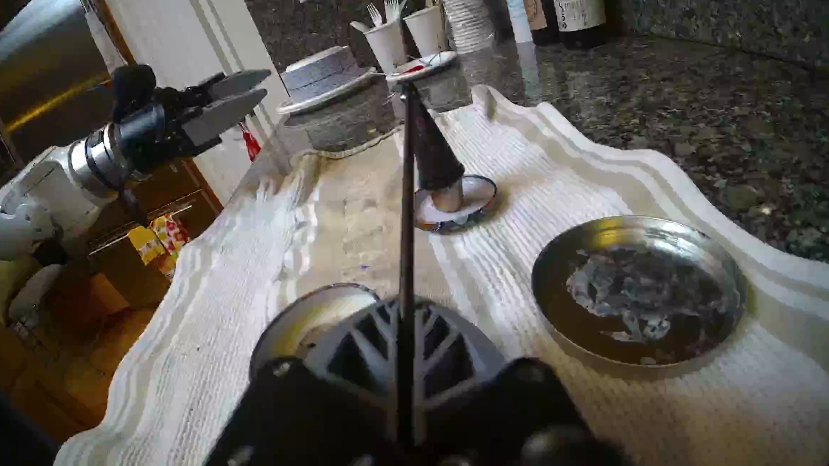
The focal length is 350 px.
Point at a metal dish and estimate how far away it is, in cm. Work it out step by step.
Location: (297, 327)
Edges: (249, 366), (358, 284)
Size in pixels = sqrt((358 - 249)^2 + (366 - 284)^2) = 136 px
True size: about 5.4 cm
Depth = focal length * true size / size in pixels = 350 * 5.4 / 136 = 13.9 cm
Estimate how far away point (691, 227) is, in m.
0.14
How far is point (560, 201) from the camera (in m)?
0.20
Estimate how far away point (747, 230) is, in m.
0.14
